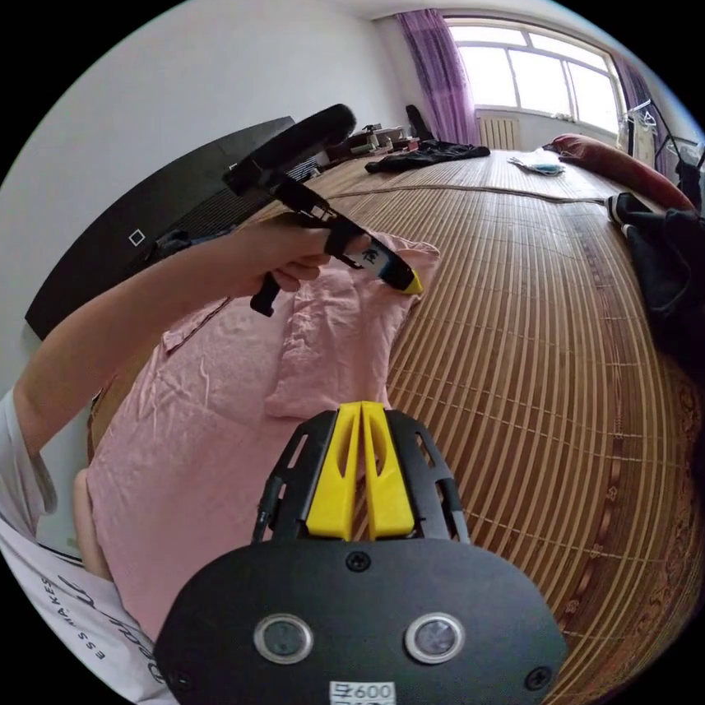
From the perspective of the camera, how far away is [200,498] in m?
0.34

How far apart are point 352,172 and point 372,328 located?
192.9cm

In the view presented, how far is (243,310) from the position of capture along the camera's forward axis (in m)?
0.67

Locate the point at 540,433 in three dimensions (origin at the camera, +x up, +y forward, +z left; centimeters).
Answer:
(-10.4, 24.2, -25.9)

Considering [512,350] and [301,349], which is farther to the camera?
[301,349]

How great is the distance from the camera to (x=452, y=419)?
301 millimetres

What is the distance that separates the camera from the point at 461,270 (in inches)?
18.73

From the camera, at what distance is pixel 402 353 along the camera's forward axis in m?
0.40

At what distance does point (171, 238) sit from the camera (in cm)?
143.0

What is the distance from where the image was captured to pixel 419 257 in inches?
20.35

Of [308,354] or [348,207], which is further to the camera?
[348,207]

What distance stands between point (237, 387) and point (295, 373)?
0.534 feet

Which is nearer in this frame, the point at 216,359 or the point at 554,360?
the point at 554,360

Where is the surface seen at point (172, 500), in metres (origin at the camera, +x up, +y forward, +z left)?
(-0.315, 0.354, 0.410)

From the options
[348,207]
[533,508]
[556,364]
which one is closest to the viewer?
[533,508]

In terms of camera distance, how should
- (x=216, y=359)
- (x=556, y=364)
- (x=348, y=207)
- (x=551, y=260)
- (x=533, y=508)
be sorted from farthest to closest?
(x=348, y=207) > (x=216, y=359) > (x=551, y=260) > (x=556, y=364) > (x=533, y=508)

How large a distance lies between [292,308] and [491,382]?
0.47 metres

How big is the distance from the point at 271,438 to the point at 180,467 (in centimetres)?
27.5

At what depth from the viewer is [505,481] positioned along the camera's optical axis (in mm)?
227

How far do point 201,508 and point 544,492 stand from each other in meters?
0.57

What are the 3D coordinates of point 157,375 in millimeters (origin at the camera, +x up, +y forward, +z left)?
(-63, 682, 724)

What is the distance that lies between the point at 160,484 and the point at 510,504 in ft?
2.33

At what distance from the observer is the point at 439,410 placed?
0.32 metres
